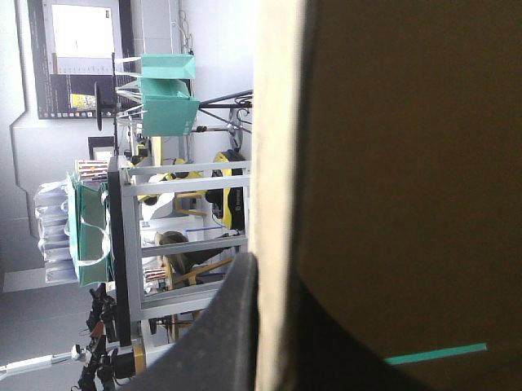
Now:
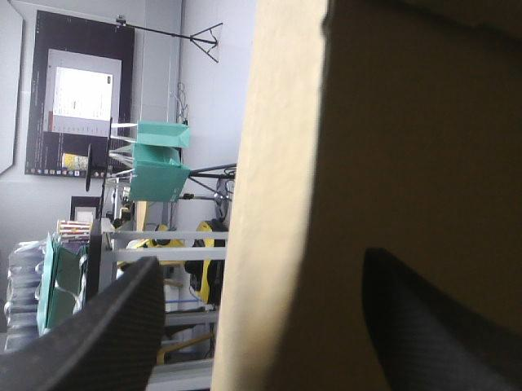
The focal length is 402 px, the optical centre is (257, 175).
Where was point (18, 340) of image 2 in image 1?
[56, 272]
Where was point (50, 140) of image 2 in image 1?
[57, 83]
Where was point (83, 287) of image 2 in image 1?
[108, 221]
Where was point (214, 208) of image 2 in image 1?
[229, 139]
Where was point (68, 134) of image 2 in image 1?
[74, 75]
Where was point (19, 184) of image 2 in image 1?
[35, 129]
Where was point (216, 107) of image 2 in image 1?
[221, 33]
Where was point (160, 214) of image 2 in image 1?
[176, 149]
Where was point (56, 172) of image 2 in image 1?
[69, 114]
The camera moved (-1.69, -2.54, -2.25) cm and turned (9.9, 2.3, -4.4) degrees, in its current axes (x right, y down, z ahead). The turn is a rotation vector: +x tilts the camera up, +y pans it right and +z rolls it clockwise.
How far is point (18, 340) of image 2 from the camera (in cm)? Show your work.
Match in image 1: (56, 272)
Lens distortion: small
With the camera's turn undone = (56, 272) rotated by (-9.9, -2.3, 4.4) degrees = (13, 334)
Shift in y = 334 − 340 = -6 px, too small to triangulate
Depth by eye ≈ 206.8 cm
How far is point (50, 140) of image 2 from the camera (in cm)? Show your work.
Match in image 1: (57, 83)
Lens distortion: small
With the camera's turn undone = (57, 83) rotated by (-9.9, -2.3, 4.4) degrees = (47, 137)
Shift in x = 47 − 50 = -3 px, too small to triangulate
Depth by eye ≈ 495.4 cm
